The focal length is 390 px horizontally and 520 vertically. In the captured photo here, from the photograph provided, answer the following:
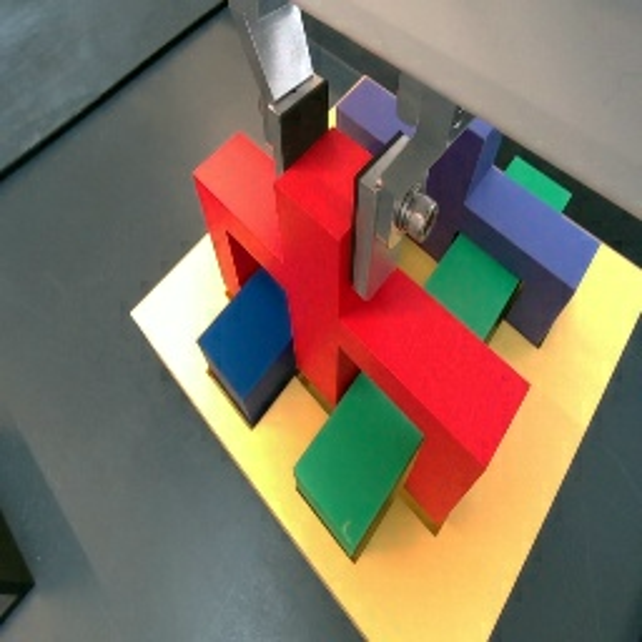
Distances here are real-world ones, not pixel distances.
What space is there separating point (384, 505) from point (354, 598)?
37 millimetres

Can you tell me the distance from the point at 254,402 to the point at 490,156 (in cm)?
15.7

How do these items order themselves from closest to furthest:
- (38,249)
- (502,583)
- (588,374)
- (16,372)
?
1. (502,583)
2. (588,374)
3. (16,372)
4. (38,249)

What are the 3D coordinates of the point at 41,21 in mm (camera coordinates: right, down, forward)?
(-261, -215, 372)

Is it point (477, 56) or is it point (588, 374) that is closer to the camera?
point (477, 56)

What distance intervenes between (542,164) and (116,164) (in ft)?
1.252

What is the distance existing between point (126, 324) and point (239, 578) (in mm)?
166

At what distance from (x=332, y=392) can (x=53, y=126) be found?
14.28 inches

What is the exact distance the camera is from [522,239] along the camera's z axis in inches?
7.85

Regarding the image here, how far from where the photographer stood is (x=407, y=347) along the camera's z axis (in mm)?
146

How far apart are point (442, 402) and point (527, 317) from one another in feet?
0.367

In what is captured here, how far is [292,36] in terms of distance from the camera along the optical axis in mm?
129

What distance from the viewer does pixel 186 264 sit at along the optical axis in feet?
0.834

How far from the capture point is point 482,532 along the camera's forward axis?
0.188 m

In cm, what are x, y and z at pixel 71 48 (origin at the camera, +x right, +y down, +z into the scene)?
(-24.0, -20.2, 38.4)

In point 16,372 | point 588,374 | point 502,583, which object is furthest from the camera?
point 16,372

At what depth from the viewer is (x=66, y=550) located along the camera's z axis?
0.798ft

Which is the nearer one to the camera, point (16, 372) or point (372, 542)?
point (372, 542)

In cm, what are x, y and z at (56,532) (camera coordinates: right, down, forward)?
(-16.4, 10.2, 24.7)

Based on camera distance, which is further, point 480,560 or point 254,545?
point 254,545

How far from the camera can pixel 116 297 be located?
31.2 cm

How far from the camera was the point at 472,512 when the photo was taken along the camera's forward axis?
0.192m

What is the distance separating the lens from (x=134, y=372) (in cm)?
28.6
